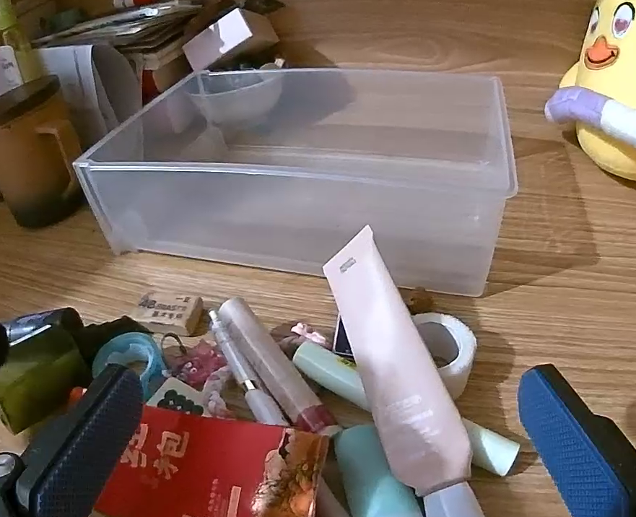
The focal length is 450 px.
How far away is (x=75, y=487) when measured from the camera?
0.232ft

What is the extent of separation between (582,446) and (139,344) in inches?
8.10

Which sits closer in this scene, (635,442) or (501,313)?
(635,442)

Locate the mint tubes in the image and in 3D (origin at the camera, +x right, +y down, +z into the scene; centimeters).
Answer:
(385, 510), at (2.4, 9.2, 14.4)

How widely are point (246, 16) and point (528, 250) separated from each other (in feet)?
1.052

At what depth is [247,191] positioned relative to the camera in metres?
0.231

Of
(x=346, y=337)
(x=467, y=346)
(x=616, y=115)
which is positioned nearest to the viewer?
(x=467, y=346)

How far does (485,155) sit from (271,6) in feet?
0.862

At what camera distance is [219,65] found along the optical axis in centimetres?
40.0

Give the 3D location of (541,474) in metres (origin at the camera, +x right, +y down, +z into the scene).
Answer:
(0.093, 0.092, 0.156)

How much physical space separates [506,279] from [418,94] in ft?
0.526

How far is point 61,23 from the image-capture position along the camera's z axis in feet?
1.426

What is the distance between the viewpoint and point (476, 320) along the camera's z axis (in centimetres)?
22.4

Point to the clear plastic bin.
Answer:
(302, 206)

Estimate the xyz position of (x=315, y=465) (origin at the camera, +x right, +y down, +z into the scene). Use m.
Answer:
(-0.001, 0.072, 0.144)

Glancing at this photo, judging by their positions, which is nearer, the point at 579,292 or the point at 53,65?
the point at 579,292

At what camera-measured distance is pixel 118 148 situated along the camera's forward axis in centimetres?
28.3

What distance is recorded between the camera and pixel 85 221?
1.134ft

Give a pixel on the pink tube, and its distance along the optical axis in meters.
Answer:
(399, 387), 0.170 meters

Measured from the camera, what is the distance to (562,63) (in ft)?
1.196
